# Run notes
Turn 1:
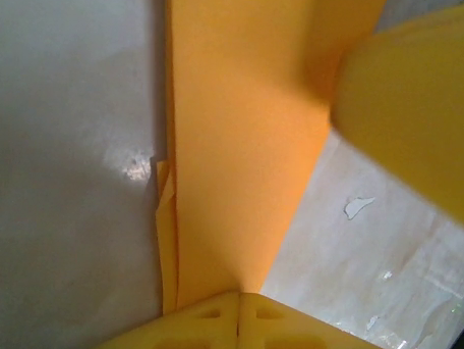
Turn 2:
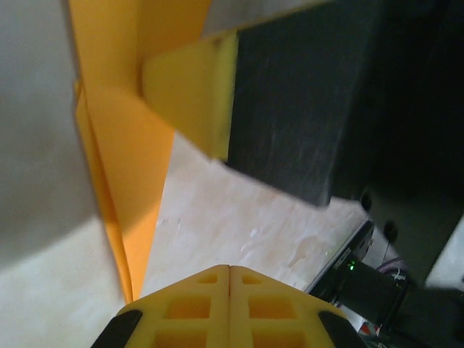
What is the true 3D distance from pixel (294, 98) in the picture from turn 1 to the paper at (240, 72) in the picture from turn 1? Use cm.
The Euclidean distance from pixel (294, 98) in the picture from turn 1 to the paper at (240, 72) in the picture from turn 1 measures 1.6 cm.
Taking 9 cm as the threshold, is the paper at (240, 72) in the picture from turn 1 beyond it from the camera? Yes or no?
no
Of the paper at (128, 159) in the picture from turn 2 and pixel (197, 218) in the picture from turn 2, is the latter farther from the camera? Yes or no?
yes
